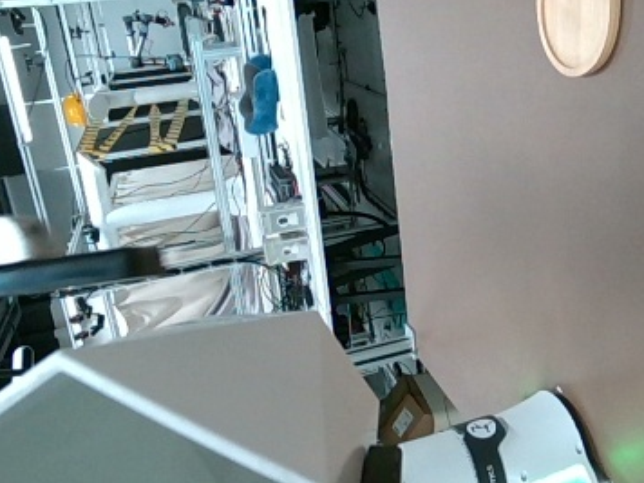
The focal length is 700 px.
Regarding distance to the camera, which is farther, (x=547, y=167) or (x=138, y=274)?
(x=547, y=167)

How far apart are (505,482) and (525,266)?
28.4 cm

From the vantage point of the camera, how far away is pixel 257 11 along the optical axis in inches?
113.00

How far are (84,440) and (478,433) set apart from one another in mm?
756

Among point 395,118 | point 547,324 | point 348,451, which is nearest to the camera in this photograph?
point 348,451

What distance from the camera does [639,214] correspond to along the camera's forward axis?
2.161ft

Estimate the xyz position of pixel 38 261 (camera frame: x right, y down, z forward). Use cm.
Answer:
(-9.0, 0.6, 23.5)

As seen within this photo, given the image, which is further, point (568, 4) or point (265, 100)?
point (265, 100)

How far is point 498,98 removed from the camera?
36.24 inches

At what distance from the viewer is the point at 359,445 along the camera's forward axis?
6.30 inches

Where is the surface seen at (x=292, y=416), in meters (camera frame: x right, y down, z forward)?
(-0.006, 0.036, 0.148)

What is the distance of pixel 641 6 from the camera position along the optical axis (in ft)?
1.97

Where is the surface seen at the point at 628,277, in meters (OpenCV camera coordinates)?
(0.320, 0.038, 0.700)

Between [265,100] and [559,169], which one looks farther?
[265,100]

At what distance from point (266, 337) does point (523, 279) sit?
0.82m

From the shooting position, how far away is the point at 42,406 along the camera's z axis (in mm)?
158

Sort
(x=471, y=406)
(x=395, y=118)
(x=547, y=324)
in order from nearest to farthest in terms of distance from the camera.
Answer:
(x=547, y=324)
(x=471, y=406)
(x=395, y=118)

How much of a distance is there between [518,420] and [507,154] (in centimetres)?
34.8

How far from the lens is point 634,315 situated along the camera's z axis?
2.303 ft

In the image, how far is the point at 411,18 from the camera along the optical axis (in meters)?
1.19

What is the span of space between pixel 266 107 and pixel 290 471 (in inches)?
110.05

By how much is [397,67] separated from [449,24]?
0.935 feet

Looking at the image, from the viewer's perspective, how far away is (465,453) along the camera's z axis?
84.0cm
